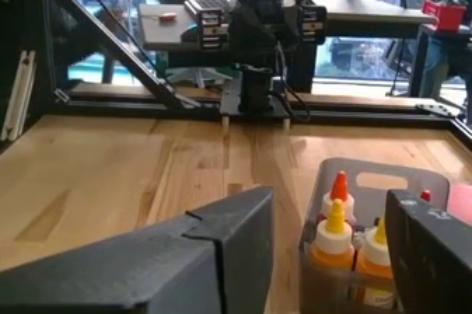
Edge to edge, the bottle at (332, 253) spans 3 cm.
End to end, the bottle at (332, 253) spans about 5 cm.
